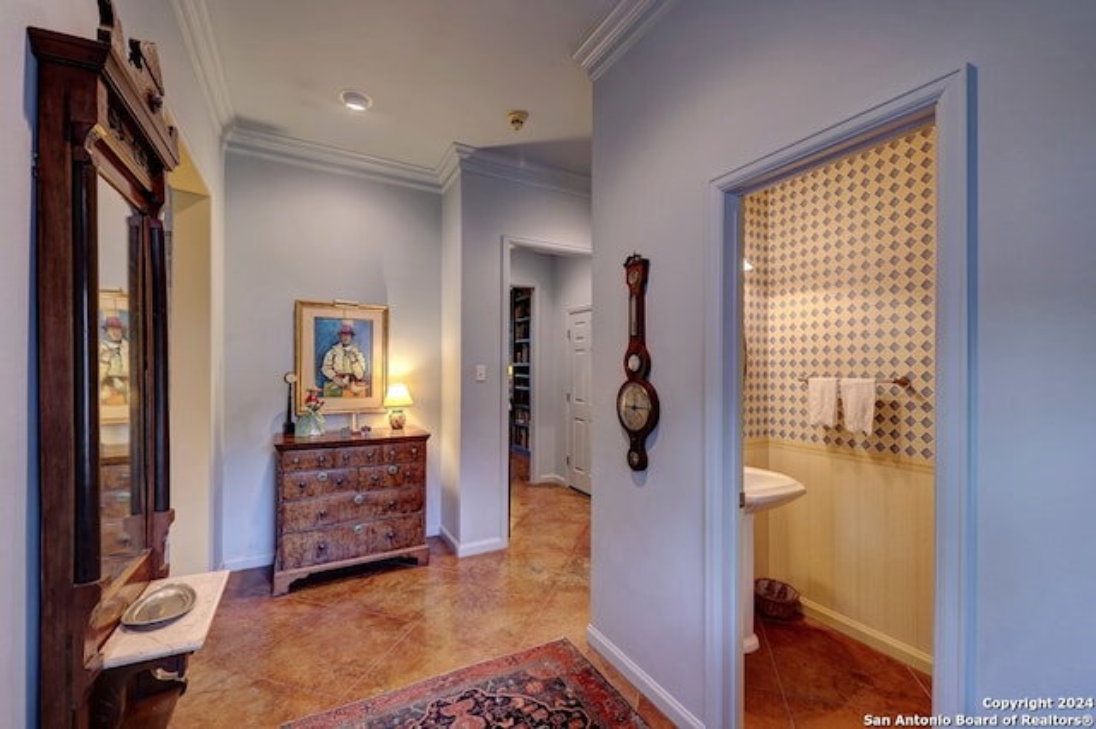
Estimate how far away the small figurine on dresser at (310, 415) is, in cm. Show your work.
Edges: (310, 389), (310, 436)
Real size ≈ 31.6 cm
Apparent size = 436 - 389 = 47 px
Focal length ≈ 470 px
Depth = focal length × real size / apparent size = 470 × 31.6 / 47 = 316.0 cm
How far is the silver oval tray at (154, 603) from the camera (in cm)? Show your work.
Edges: (121, 623), (195, 591)
Real size ≈ 21.5 cm
Apparent size = √((195 - 121)² + (623 - 591)²) = 81 px
Depth = focal length × real size / apparent size = 470 × 21.5 / 81 = 124.8 cm
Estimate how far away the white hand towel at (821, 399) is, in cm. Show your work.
Edges: (824, 376), (824, 427)
Real size ≈ 25.8 cm
Apparent size = 427 - 376 = 51 px
Depth = focal length × real size / apparent size = 470 × 25.8 / 51 = 237.8 cm
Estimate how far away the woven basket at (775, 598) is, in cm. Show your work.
Edges: (754, 598), (800, 598)
Real size ≈ 25.1 cm
Apparent size = 800 - 754 = 46 px
Depth = focal length × real size / apparent size = 470 × 25.1 / 46 = 256.5 cm
